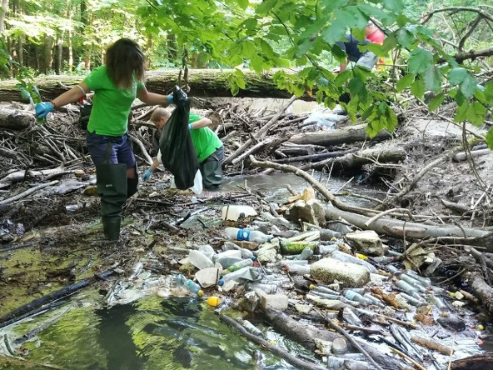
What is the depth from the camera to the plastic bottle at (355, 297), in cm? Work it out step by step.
Edges: (343, 292), (371, 303)
Actual size across the line of sight ≈ 21.7 cm
Apparent size = sqrt((371 - 343)^2 + (303 - 292)^2) = 30 px
Focal length ≈ 420 px
Depth = focal length * actual size / apparent size = 420 * 21.7 / 30 = 303.8 cm
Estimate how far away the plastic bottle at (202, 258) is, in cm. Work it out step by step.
Edges: (190, 250), (212, 267)
Actual size across the line of sight ≈ 23.0 cm
Apparent size = sqrt((212 - 190)^2 + (267 - 250)^2) = 28 px
Depth = focal length * actual size / apparent size = 420 * 23.0 / 28 = 345.0 cm
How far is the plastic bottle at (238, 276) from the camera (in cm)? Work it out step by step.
Edges: (218, 280), (262, 275)
Actual size across the line of sight ≈ 33.5 cm
Apparent size = sqrt((262 - 218)^2 + (280 - 275)^2) = 44 px
Depth = focal length * actual size / apparent size = 420 * 33.5 / 44 = 319.8 cm
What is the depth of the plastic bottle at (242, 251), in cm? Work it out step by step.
Edges: (223, 244), (255, 257)
Actual size across the line of sight ≈ 31.1 cm
Apparent size = sqrt((255 - 223)^2 + (257 - 244)^2) = 35 px
Depth = focal length * actual size / apparent size = 420 * 31.1 / 35 = 373.2 cm
